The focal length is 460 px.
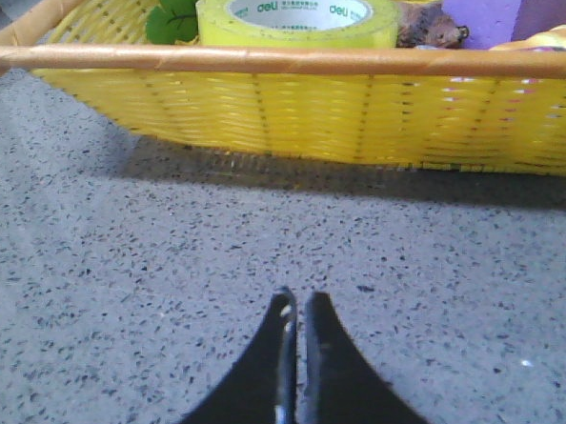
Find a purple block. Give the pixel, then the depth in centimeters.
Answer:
[511,8], 28.5 centimeters

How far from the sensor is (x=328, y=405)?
2.74 inches

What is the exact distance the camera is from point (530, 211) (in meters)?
0.21

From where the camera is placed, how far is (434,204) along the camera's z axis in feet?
0.70

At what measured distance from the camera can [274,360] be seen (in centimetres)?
8.4

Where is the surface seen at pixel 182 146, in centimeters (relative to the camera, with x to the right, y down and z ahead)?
(-5.4, -3.6, 25.3)

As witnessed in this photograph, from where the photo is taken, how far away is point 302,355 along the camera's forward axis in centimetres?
9.4

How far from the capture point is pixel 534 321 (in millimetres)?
165

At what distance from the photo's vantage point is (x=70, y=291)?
0.18 metres

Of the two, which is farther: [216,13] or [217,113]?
[216,13]

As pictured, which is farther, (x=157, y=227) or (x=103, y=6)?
(x=103, y=6)

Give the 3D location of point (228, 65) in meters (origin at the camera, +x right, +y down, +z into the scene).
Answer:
(-0.021, -0.055, 0.176)

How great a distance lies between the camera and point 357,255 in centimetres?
19.0

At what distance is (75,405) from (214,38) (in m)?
0.17

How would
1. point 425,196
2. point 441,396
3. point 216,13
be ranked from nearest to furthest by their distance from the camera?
1. point 441,396
2. point 425,196
3. point 216,13

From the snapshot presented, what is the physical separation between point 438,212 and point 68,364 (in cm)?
15.8

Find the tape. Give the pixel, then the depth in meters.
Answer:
(296, 17), 0.300 meters

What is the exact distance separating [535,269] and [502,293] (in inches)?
0.83

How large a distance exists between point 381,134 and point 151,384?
135 millimetres
